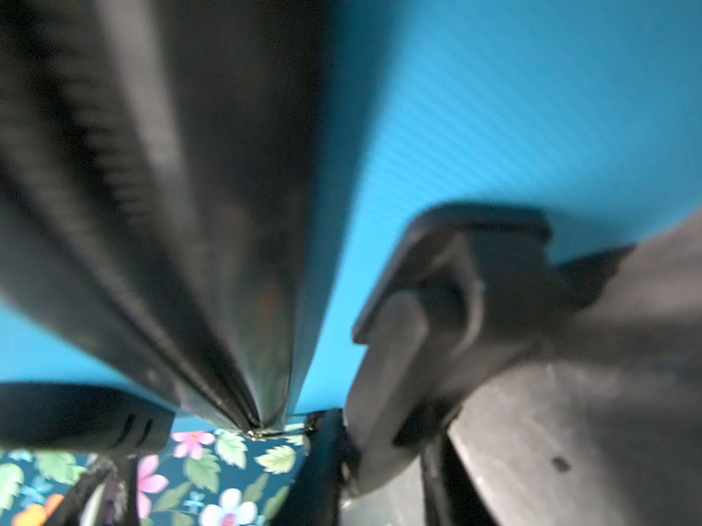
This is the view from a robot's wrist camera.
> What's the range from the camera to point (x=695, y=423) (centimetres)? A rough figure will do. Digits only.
6
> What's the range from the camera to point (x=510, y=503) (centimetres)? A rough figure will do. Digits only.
11
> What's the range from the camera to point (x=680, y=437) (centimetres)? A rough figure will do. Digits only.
6
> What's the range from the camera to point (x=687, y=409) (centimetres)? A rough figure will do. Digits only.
6
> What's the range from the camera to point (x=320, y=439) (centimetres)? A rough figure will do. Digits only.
8
